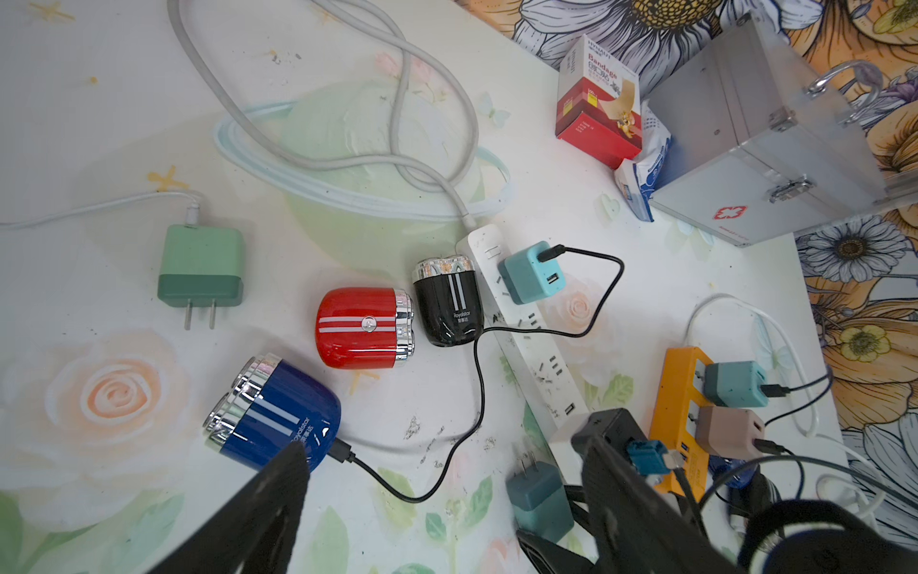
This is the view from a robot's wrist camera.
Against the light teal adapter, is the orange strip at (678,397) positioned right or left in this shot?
Right
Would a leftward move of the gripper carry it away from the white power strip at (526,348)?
Yes
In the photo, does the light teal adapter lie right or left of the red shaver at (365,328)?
Right
